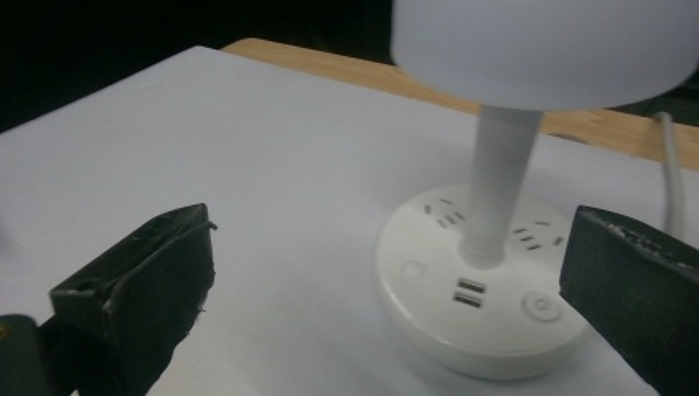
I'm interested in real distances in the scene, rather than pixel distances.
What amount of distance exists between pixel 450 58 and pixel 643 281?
6.7cm

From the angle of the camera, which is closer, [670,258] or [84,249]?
[670,258]

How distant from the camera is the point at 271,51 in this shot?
56.5cm

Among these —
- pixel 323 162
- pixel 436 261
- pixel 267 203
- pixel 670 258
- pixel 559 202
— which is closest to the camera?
pixel 670 258

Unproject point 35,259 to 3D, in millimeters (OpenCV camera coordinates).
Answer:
(-240, 48, 272)

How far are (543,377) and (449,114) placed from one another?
24.4cm

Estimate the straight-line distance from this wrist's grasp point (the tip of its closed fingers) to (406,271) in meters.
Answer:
0.090

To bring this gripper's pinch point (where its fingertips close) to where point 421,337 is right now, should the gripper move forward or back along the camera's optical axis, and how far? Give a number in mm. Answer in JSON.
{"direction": "forward", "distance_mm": 60}

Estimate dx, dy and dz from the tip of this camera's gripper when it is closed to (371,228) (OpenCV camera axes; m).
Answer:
(0.007, 0.016, 0.144)

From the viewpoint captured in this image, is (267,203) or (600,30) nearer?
(600,30)

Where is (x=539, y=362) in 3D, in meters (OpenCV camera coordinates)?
(0.085, 0.073, 0.158)

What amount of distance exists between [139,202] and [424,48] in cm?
29.3

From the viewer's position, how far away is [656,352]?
65 millimetres

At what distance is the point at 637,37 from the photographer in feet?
0.265

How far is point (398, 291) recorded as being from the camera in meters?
0.185

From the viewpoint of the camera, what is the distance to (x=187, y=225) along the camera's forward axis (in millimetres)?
74

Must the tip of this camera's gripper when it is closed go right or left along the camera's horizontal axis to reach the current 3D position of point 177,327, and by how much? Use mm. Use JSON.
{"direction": "left", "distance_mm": 43}

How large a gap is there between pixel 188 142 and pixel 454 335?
318 mm

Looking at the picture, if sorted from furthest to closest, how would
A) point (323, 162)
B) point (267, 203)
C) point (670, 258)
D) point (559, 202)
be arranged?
point (323, 162) > point (267, 203) > point (559, 202) > point (670, 258)

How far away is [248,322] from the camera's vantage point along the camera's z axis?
215 millimetres

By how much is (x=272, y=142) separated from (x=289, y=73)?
154 millimetres

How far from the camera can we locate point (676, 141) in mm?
307

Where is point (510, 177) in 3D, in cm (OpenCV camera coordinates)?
(6.7, -0.8, 14.8)

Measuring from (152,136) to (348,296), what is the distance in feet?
0.983

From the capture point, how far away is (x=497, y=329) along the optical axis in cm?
16.4

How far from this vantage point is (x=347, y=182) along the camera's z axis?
29.6 cm

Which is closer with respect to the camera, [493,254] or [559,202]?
[493,254]
